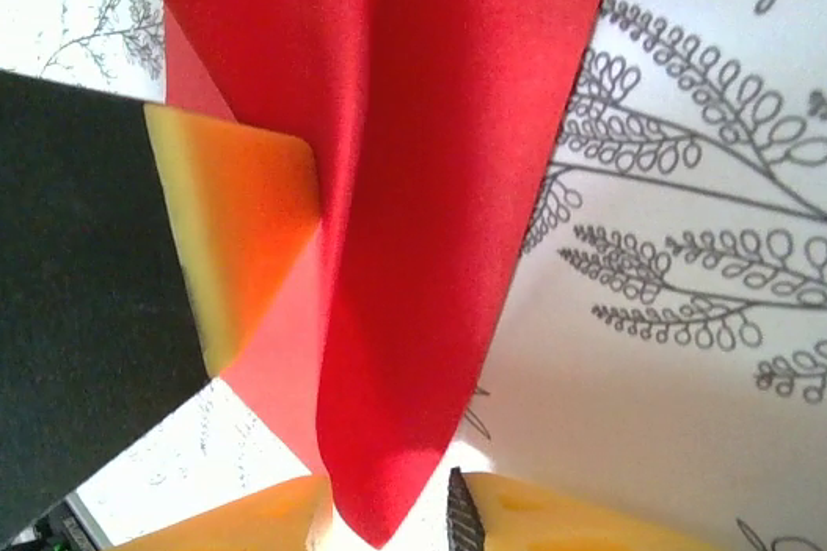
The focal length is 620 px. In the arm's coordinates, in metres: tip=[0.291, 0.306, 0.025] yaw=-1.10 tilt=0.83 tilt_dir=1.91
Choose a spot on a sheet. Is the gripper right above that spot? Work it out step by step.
Sheet: at (421, 206)
Going straight down, the gripper lands at: (440, 469)
Error right in the picture ≈ -0.004 m
Error up in the picture ≈ 0.043 m
Picture right, in the arm's axes = (cos(yaw), sin(yaw)) = (cos(-1.10), sin(-1.10)) = (0.454, -0.891)
Picture up, in the arm's axes = (-sin(yaw), cos(yaw)) = (0.891, 0.454)
Move = error right * picture right + error up * picture up = -0.004 * (0.454, -0.891) + 0.043 * (0.891, 0.454) = (0.036, 0.023) m
Target = tip + move = (0.291, 0.306) + (0.036, 0.023) = (0.327, 0.329) m
Length of the move = sqrt(0.036^2 + 0.023^2) = 0.043 m
Lined up (within 0.02 m)? 0.043 >= 0.02, so no
